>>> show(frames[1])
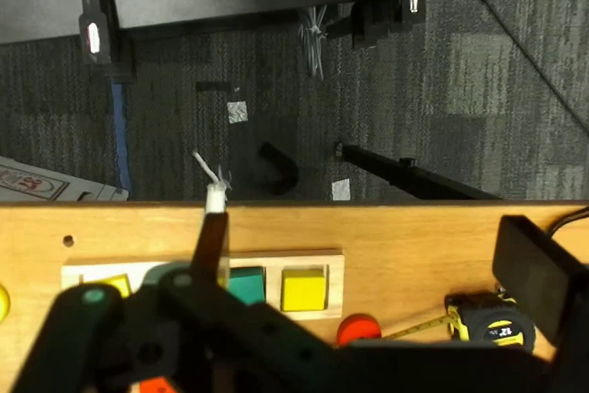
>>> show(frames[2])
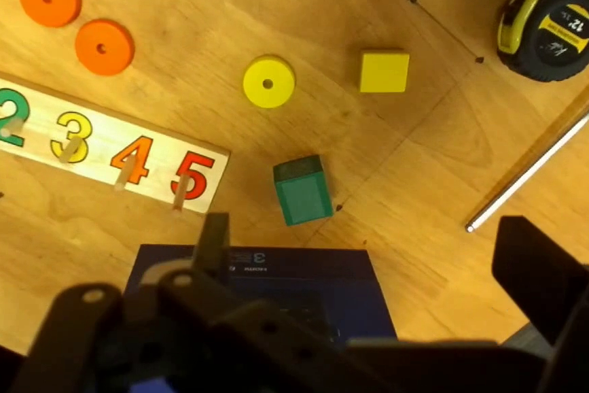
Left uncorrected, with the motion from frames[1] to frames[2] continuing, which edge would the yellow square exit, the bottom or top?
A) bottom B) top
B
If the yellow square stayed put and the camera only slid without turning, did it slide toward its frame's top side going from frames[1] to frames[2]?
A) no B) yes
A
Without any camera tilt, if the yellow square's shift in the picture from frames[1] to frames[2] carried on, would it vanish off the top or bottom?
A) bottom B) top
B
